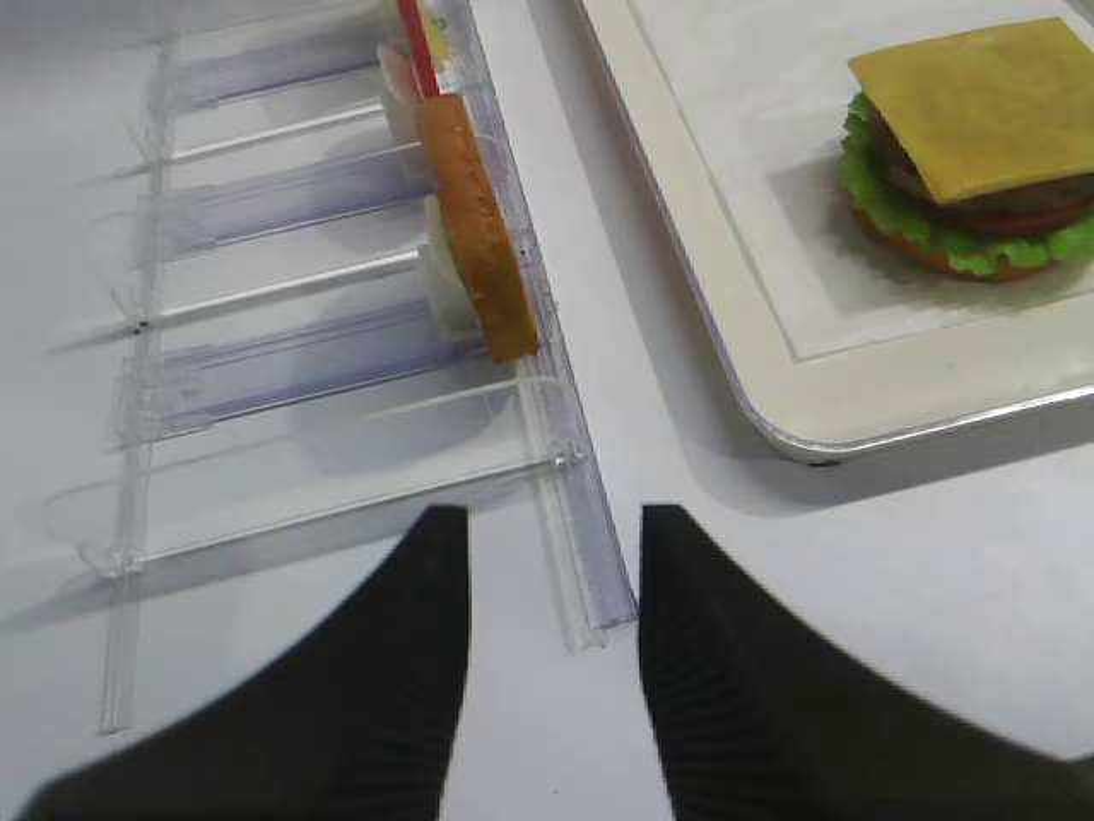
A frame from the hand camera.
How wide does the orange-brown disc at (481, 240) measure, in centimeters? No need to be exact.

About 2 centimeters across.

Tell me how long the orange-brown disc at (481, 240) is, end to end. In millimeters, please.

Around 96 millimeters long.

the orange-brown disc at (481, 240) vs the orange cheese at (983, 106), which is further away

I'd go with the orange cheese.

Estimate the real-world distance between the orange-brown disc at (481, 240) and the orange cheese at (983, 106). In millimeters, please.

I'd say 202 millimeters.

